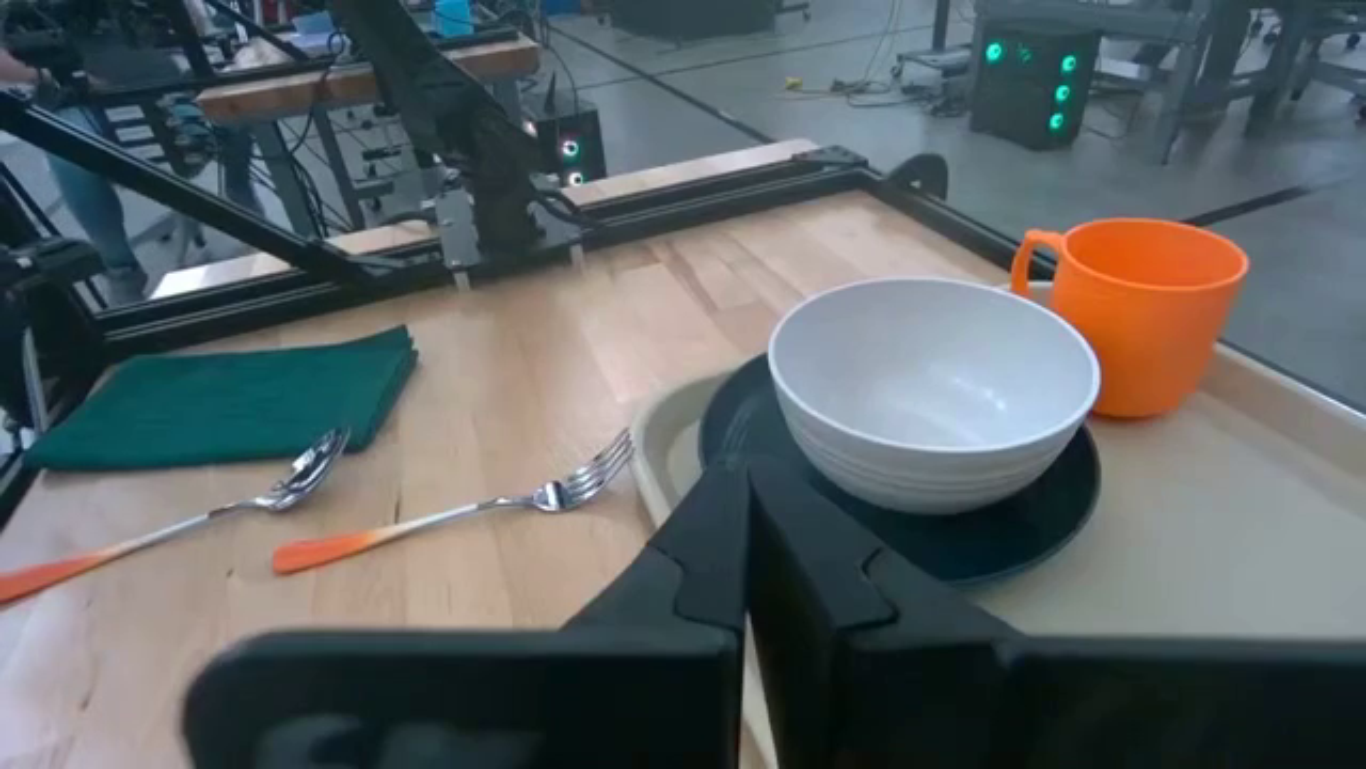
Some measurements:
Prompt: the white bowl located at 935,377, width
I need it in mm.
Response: Somewhere near 138 mm.

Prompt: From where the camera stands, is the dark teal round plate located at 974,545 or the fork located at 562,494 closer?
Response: The dark teal round plate, by the look of it.

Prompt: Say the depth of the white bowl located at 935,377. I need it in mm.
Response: Looks like 388 mm.

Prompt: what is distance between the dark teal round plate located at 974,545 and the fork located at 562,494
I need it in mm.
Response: About 216 mm apart.

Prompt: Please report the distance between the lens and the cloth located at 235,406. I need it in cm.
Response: Estimated at 48.8 cm.

